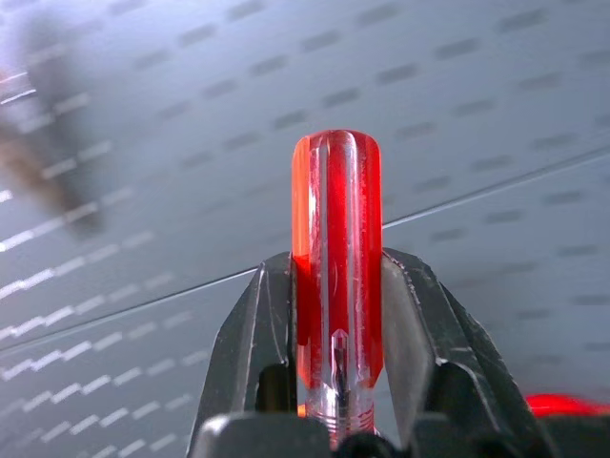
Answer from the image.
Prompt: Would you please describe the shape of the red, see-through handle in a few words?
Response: Long, with a rounded end

Prompt: How far back from the lens is point (x=425, y=142)? Round it.
Response: Estimated at 16 cm.

Prompt: What's the z-distance of the grey pegboard near (x=457, y=114) from the camera? Round it.
Response: The camera is 15 cm from the grey pegboard near (x=457, y=114).

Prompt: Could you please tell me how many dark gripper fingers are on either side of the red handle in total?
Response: There are two gripper fingers, one on each side.

Prompt: Tell me the distance from the viewpoint to the screwdriver near (x=335, y=287). Round it.
Response: I'd estimate 9 cm.

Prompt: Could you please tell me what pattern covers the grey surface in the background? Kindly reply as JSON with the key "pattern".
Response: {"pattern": "rows of short slots"}

